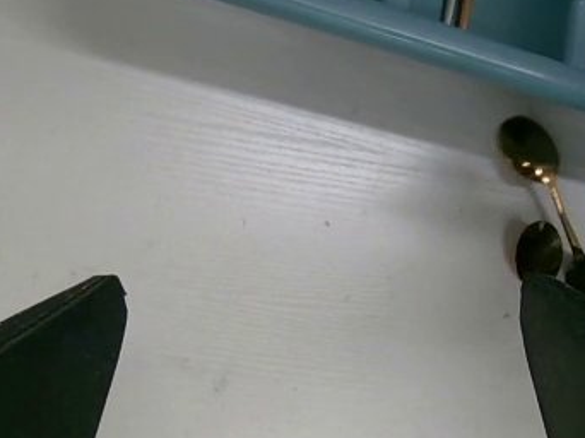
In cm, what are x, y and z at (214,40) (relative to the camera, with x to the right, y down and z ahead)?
(-4.2, -9.7, 36.6)

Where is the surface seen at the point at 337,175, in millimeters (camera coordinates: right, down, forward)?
(27, -25, 387)

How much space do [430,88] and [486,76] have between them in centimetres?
9.1

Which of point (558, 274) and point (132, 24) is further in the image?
point (558, 274)

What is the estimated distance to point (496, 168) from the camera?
1.373 feet

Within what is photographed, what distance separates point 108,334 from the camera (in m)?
0.147

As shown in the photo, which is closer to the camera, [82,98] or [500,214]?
[82,98]

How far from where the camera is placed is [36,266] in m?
0.338

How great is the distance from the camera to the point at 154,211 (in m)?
0.356

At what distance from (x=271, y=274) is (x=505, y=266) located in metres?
0.155

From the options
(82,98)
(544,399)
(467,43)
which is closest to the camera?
(544,399)

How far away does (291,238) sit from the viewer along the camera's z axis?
377 millimetres

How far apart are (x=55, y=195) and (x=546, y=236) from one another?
0.951 ft

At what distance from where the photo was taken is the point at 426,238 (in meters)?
0.403

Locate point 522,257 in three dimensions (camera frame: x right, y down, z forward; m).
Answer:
(0.147, 0.025, 0.418)

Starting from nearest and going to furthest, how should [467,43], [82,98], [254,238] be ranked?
[467,43] → [82,98] → [254,238]

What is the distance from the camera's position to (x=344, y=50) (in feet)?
1.276

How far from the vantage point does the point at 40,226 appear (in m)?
0.339

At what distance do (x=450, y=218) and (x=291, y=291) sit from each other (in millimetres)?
111

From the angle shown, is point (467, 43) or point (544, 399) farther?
point (467, 43)

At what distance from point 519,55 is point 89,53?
214 millimetres

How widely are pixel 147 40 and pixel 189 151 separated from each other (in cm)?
6.1

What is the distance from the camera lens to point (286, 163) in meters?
0.377
